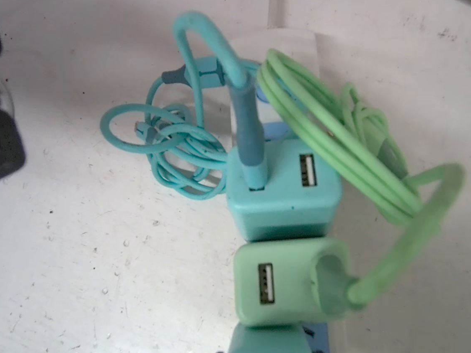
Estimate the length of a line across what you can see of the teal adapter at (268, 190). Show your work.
Real size ≈ 3.9 cm
Edge pixels: (226, 194), (341, 184)
Size in the image = √((341 − 226)² + (194 − 184)²) = 115 px
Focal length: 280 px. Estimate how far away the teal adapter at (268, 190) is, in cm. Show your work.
Depth = focal length × real size / size in the image = 280 × 3.9 / 115 = 9.5 cm
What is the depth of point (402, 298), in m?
0.160
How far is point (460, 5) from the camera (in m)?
0.186
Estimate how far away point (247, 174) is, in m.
0.092
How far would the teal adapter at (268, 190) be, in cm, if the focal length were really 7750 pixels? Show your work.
Depth = focal length × real size / size in the image = 7750 × 3.9 / 115 = 262.8 cm
